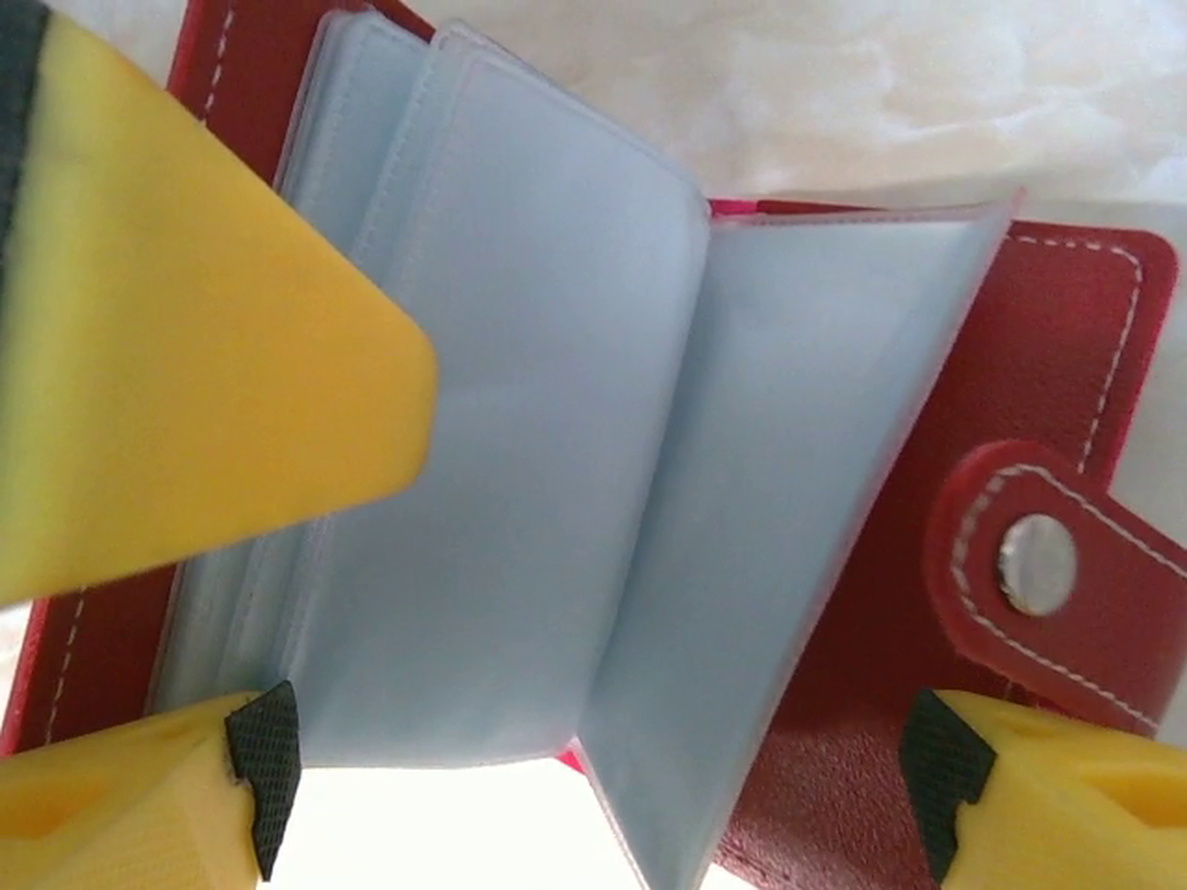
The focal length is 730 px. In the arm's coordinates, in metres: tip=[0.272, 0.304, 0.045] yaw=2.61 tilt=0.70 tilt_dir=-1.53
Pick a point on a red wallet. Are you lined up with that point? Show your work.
Red wallet: at (1024, 425)
Where the gripper would land, going straight down: (641, 703)
Gap right in the picture ≈ 0.052 m
Gap up in the picture ≈ 0.038 m
Picture right, in the arm's axes = (cos(yaw), sin(yaw)) = (cos(2.61), sin(2.61)) = (-0.862, 0.507)
Picture up, in the arm's axes = (-sin(yaw), cos(yaw)) = (-0.507, -0.862)
Move = gap right * picture right + gap up * picture up = 0.052 * (-0.862, 0.507) + 0.038 * (-0.507, -0.862) = (-0.064, -0.006) m
Goal = tip + move = (0.272, 0.304) + (-0.064, -0.006) = (0.208, 0.298) m
Length of the move = sqrt((-0.064)^2 + (-0.006)^2) = 0.064 m
Lined up (within 0.02 m)? 0.064 >= 0.02, so no
